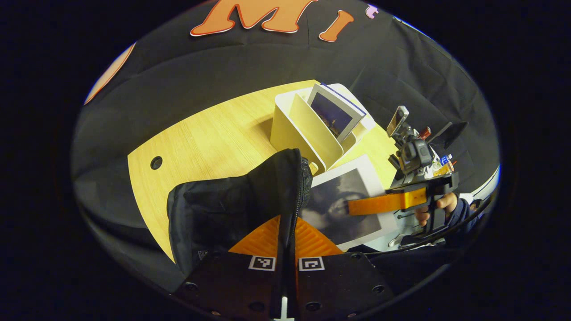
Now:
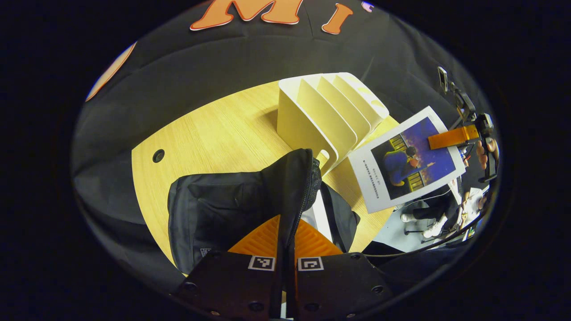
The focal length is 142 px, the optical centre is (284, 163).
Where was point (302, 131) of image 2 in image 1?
[294, 143]
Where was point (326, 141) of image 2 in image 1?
[314, 154]
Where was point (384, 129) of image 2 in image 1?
[369, 138]
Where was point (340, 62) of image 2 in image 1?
[332, 70]
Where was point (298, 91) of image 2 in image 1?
[291, 106]
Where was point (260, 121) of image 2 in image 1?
[254, 130]
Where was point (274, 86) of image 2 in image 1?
[268, 95]
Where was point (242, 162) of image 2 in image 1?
[238, 170]
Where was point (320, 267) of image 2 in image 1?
on the gripper
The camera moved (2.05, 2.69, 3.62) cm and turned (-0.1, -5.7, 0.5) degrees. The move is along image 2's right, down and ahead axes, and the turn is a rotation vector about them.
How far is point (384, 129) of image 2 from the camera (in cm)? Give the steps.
Match in image 1: (369, 138)
Lens distortion: too large to triangulate
Depth by eye ≈ 52.2 cm
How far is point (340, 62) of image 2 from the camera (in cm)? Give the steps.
Match in image 1: (332, 70)
Lens distortion: too large to triangulate
Depth by eye ≈ 56.4 cm
